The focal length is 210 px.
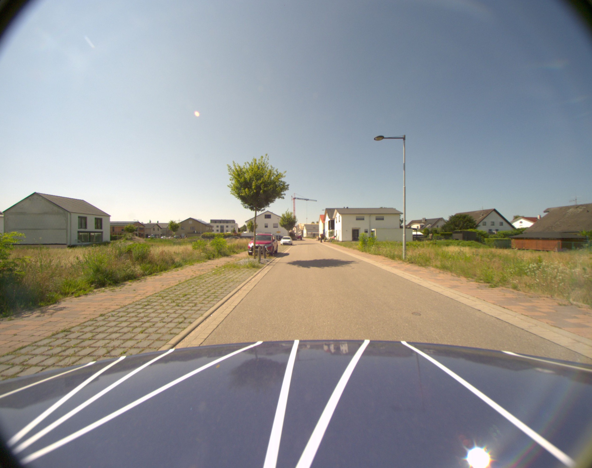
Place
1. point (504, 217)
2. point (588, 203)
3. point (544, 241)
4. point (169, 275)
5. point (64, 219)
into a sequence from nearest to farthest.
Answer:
point (169, 275) < point (544, 241) < point (64, 219) < point (588, 203) < point (504, 217)

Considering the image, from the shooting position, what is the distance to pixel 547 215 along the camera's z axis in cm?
4895

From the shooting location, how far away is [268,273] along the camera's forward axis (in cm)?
918

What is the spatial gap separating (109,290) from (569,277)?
11.9 m

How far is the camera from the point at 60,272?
6.02 meters

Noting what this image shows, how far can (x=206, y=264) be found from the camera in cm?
1100

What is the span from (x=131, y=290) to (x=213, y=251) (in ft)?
27.0

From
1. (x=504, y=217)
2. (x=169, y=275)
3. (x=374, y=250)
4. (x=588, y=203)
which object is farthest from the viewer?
(x=504, y=217)

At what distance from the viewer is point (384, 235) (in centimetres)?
3935

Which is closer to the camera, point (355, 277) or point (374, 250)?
point (355, 277)

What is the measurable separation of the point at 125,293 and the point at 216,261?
6561 mm

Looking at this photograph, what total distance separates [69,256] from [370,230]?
42311mm

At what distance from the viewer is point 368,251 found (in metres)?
16.2

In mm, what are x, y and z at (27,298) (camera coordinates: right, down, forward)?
(-5651, 1299, 4360)

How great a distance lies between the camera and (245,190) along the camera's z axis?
36.6 ft

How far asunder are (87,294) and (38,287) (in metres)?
0.90

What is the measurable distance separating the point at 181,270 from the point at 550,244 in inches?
1757

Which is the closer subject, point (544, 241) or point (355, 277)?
point (355, 277)

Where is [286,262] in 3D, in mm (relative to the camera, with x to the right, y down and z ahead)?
(-664, 1588, 12620)

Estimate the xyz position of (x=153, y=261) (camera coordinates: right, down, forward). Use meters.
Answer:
(-5.90, 1.05, 8.55)

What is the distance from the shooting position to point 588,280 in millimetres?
5060

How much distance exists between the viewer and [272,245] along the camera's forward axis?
49.8 ft

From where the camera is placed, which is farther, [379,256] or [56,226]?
[56,226]
